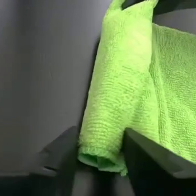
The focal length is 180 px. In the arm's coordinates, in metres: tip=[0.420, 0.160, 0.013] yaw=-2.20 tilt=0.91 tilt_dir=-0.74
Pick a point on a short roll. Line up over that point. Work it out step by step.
Short roll: at (114, 95)
Spot straight below the gripper: (101, 132)
Offset right in the picture ≈ 0.006 m
Offset up in the picture ≈ 0.021 m
Picture right, in the arm's axes = (cos(yaw), sin(yaw)) = (cos(-2.20), sin(-2.20)) = (-0.589, -0.808)
Picture up, in the arm's axes = (-sin(yaw), cos(yaw)) = (0.808, -0.589)
Move = offset right × picture right + offset up × picture up = 0.006 × (-0.589, -0.808) + 0.021 × (0.808, -0.589) = (0.013, -0.017) m
New position = tip + move = (0.420, 0.160) + (0.013, -0.017) = (0.433, 0.143) m
Length of the move = √(0.013² + (-0.017)²) = 0.021 m
Lined up before moving (within 0.02 m)? 0.021 ≥ 0.02, so no
